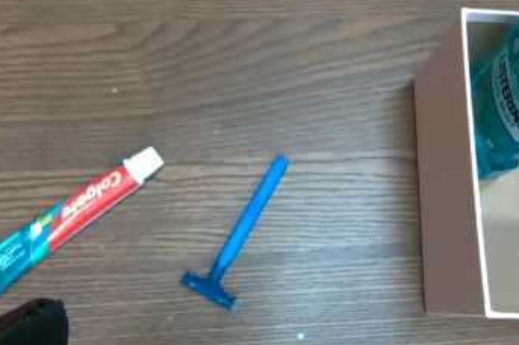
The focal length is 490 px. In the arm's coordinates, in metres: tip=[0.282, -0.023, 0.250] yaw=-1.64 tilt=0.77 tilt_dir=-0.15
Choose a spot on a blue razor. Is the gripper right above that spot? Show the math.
Blue razor: at (239, 236)
Where the gripper would land: (265, 318)
Offset right in the picture ≈ -0.020 m
Offset up in the picture ≈ 0.055 m
Picture right, in the arm's axes = (cos(yaw), sin(yaw)) = (cos(-1.64), sin(-1.64)) = (-0.069, -0.998)
Picture up, in the arm's axes = (-sin(yaw), cos(yaw)) = (0.998, -0.069)
Move = offset right × picture right + offset up × picture up = -0.020 × (-0.069, -0.998) + 0.055 × (0.998, -0.069) = (0.056, 0.016) m
Target = tip + move = (0.282, -0.023) + (0.056, 0.016) = (0.338, -0.007) m
Length of the move = √(0.056² + 0.016²) = 0.058 m
Lined up (within 0.02 m)? 0.058 ≥ 0.02, so no
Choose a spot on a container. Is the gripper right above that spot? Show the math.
Container: at (448, 205)
Where the gripper would land: (265, 318)
Offset right in the picture ≈ 0.112 m
Offset up in the picture ≈ 0.070 m
Picture right, in the arm's axes = (cos(yaw), sin(yaw)) = (cos(-1.64), sin(-1.64)) = (-0.069, -0.998)
Picture up, in the arm's axes = (-sin(yaw), cos(yaw)) = (0.998, -0.069)
Move = offset right × picture right + offset up × picture up = 0.112 × (-0.069, -0.998) + 0.070 × (0.998, -0.069) = (0.062, -0.117) m
Target = tip + move = (0.282, -0.023) + (0.062, -0.117) = (0.344, -0.140) m
Length of the move = √(0.062² + (-0.117)²) = 0.132 m
Lined up (within 0.02 m)? 0.132 ≥ 0.02, so no
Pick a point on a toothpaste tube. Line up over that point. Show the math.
Toothpaste tube: at (67, 225)
Where the gripper would land: (265, 318)
Offset right in the picture ≈ -0.138 m
Offset up in the picture ≈ 0.060 m
Picture right, in the arm's axes = (cos(yaw), sin(yaw)) = (cos(-1.64), sin(-1.64)) = (-0.069, -0.998)
Picture up, in the arm's axes = (-sin(yaw), cos(yaw)) = (0.998, -0.069)
Move = offset right × picture right + offset up × picture up = -0.138 × (-0.069, -0.998) + 0.060 × (0.998, -0.069) = (0.069, 0.134) m
Target = tip + move = (0.282, -0.023) + (0.069, 0.134) = (0.351, 0.111) m
Length of the move = √(0.069² + 0.134²) = 0.151 m
Lined up to begin with (within 0.02 m)? 0.151 ≥ 0.02, so no
